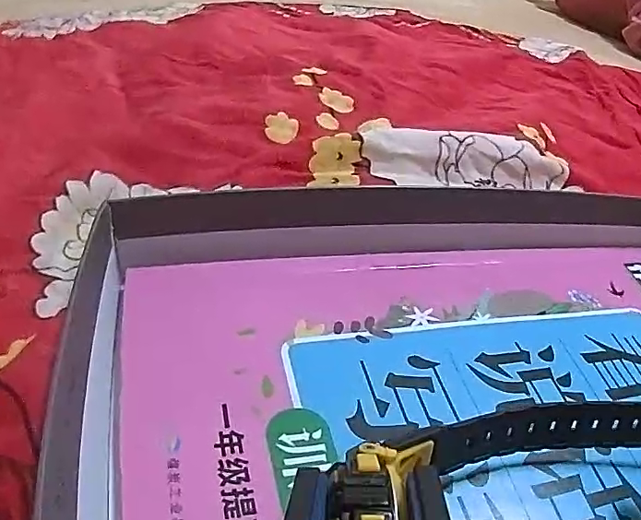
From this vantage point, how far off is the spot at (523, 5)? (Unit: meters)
Close to 0.96 meters.
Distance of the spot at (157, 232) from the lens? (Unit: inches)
About 9 inches.
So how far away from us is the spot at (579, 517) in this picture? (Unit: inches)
Close to 6 inches.
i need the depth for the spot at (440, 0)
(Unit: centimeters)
Estimated at 84 centimeters.
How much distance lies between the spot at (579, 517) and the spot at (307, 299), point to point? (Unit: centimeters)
About 12 centimeters apart.
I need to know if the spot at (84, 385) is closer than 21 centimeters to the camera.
yes
